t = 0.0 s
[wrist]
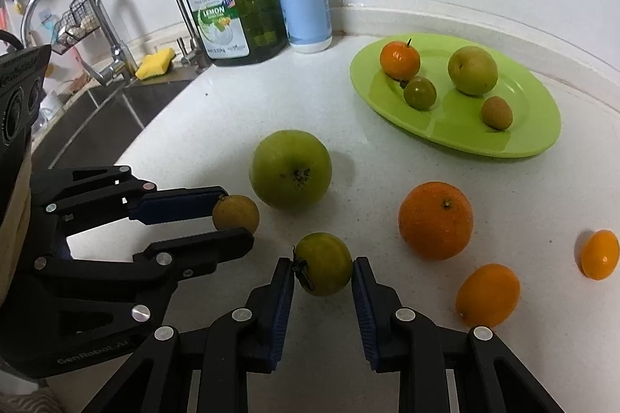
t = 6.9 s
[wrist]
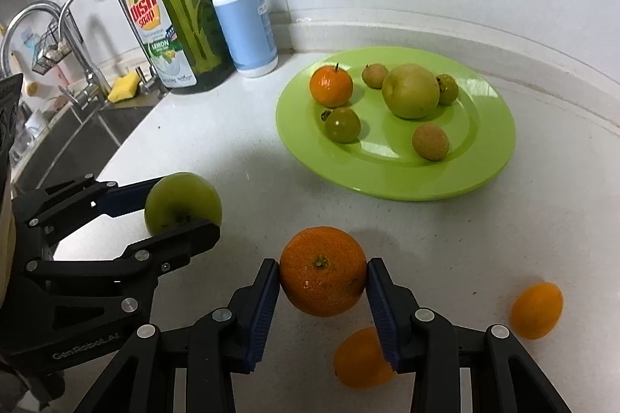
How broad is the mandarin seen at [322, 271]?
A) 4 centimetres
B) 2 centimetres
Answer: A
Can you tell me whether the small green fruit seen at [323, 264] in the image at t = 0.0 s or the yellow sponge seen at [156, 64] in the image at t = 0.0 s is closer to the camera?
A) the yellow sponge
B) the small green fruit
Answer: B
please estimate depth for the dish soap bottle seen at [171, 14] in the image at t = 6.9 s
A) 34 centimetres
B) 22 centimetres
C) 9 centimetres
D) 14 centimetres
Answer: B
